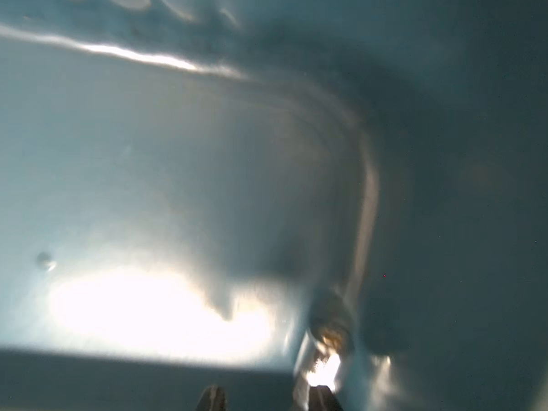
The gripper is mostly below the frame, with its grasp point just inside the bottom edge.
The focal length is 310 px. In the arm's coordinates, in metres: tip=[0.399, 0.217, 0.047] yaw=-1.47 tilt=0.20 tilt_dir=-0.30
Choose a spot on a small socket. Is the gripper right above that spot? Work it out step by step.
Small socket: at (328, 332)
Going straight down, the gripper lands at: (270, 349)
Gap right in the image ≈ 0.022 m
Gap up in the image ≈ 0.010 m
Image right, in the arm's axes = (cos(yaw), sin(yaw)) = (cos(-1.47), sin(-1.47)) = (0.101, -0.995)
Image up, in the arm's axes = (-sin(yaw), cos(yaw)) = (0.995, 0.101)
Move = gap right × image right + gap up × image up = 0.022 × (0.101, -0.995) + 0.010 × (0.995, 0.101) = (0.012, -0.021) m
Target = tip + move = (0.399, 0.217) + (0.012, -0.021) = (0.411, 0.196) m
Length of the move = √(0.012² + (-0.021)²) = 0.024 m
Lined up (within 0.02 m)? 0.024 ≥ 0.02, so no
